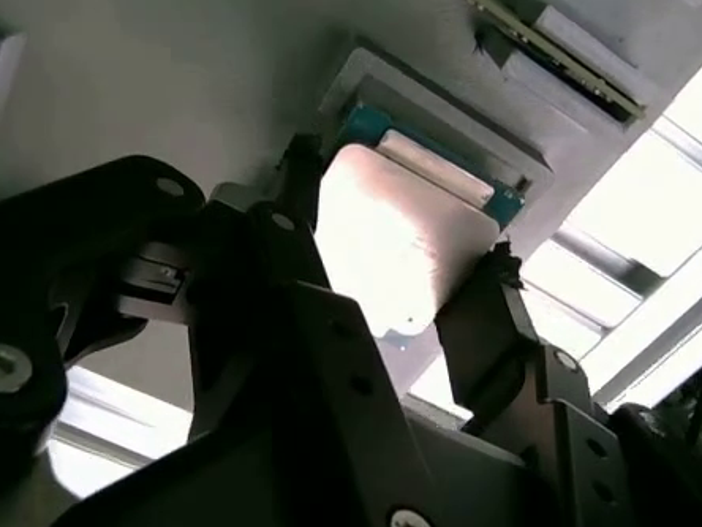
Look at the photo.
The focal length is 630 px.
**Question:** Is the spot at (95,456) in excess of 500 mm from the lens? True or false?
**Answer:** False

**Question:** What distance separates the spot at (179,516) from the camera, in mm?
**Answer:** 61 mm

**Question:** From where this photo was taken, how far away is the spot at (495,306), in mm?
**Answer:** 137 mm

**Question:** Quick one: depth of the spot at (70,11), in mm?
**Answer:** 145 mm

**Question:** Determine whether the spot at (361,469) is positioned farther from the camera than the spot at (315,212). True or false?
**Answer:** False

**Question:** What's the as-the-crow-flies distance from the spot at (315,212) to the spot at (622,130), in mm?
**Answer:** 68 mm

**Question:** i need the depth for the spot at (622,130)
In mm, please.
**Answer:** 133 mm

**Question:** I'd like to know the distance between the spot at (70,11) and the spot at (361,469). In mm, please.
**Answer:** 131 mm

